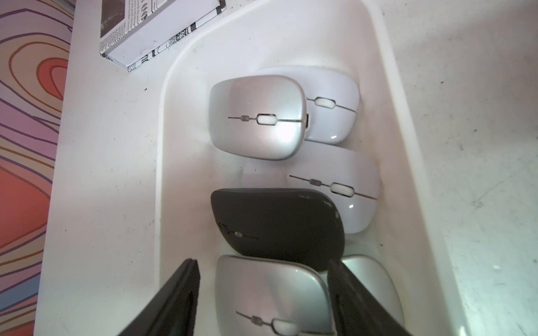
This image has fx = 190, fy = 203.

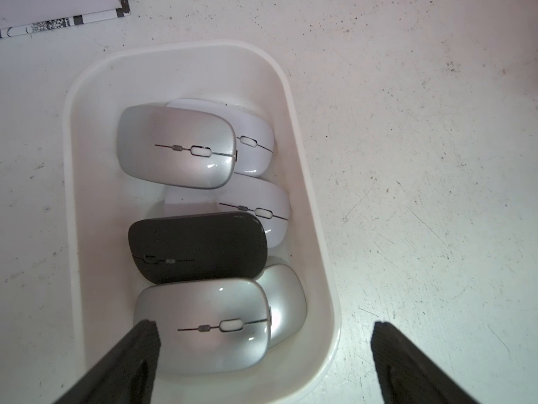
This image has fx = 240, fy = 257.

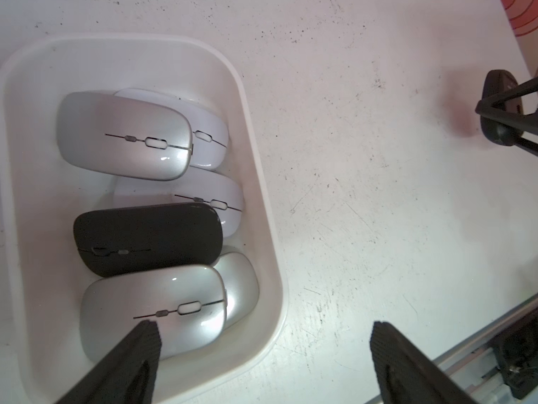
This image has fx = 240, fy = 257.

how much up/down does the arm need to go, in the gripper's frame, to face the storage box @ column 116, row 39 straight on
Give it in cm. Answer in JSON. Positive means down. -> {"down_cm": -10.9}
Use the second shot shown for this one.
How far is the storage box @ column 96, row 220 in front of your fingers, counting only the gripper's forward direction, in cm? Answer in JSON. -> {"answer_cm": 8.6}
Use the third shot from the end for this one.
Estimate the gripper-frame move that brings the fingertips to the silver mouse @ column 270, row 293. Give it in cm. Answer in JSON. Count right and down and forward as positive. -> {"right_cm": 0.0, "down_cm": 2.8, "forward_cm": 0.6}
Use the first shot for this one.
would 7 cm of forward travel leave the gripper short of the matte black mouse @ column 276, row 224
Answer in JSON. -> {"answer": false}
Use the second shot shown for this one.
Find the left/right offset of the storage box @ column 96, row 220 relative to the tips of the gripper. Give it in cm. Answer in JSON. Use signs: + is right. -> {"right_cm": -12.8}
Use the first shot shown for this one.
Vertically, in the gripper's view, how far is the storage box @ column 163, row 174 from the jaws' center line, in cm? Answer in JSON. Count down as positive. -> {"down_cm": -1.9}
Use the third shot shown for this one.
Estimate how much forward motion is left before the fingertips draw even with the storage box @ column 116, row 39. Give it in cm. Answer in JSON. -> {"answer_cm": 14.9}
